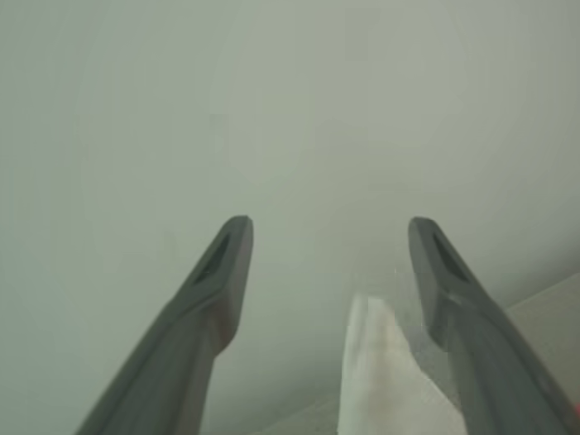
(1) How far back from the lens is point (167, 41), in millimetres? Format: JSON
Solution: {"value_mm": 364}
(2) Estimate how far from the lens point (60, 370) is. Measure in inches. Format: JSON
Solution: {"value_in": 17.1}
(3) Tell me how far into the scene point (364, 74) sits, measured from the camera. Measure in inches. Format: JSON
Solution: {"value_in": 16.5}
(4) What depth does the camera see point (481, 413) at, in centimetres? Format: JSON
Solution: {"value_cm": 6.4}
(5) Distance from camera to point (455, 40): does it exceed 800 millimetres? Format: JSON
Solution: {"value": false}
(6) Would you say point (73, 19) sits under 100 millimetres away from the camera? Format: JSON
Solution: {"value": false}
